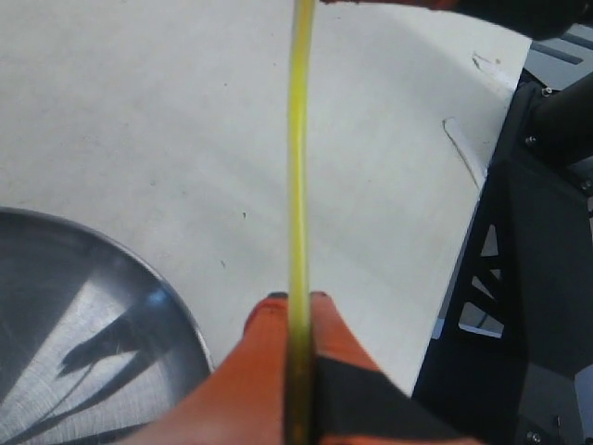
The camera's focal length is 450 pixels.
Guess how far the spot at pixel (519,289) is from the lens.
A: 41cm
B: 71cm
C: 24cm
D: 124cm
A
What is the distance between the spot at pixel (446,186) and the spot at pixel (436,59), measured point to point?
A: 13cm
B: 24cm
A
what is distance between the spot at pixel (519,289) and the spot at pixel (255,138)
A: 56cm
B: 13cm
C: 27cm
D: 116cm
C
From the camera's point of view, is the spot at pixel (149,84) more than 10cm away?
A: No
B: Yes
B
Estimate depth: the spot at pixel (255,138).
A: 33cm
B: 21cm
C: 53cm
A
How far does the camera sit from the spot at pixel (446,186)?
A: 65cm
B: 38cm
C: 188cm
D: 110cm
B
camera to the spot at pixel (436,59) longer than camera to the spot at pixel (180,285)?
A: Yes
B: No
A
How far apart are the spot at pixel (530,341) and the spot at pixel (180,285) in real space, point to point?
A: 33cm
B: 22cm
A
